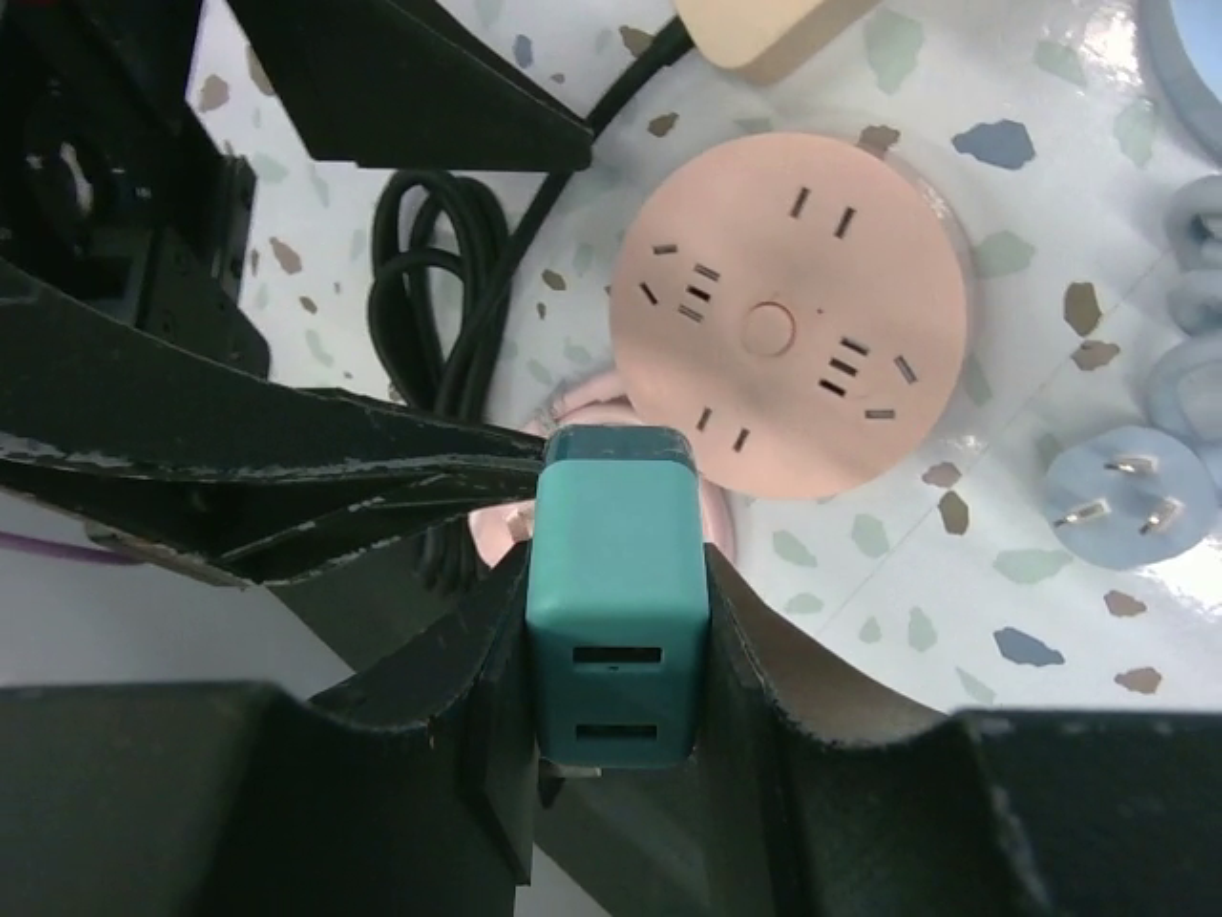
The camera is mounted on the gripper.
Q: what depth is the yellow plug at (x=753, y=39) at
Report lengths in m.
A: About 0.18 m.
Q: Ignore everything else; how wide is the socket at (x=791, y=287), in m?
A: About 0.10 m.
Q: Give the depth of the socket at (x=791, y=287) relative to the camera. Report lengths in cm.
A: About 20 cm.
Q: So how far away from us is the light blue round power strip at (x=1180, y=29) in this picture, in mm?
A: About 167 mm.
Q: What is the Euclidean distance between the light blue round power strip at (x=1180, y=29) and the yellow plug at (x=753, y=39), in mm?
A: About 95 mm.
